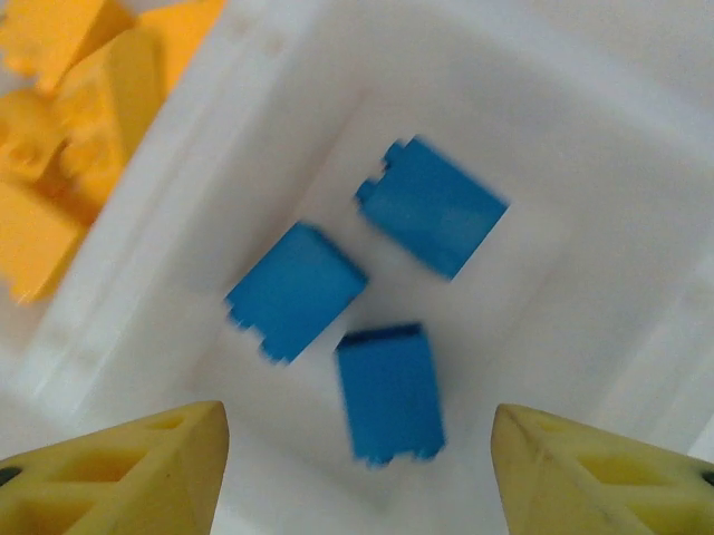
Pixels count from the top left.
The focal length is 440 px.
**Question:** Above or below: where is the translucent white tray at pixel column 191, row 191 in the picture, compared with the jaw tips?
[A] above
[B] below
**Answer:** A

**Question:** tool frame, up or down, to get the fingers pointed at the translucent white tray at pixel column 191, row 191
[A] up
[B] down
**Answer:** A

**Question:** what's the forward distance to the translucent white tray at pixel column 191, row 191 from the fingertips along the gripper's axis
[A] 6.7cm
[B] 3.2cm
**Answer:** B

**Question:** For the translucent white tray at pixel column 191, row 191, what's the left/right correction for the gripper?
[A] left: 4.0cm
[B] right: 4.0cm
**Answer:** A

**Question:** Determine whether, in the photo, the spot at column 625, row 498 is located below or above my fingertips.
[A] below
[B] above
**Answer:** A

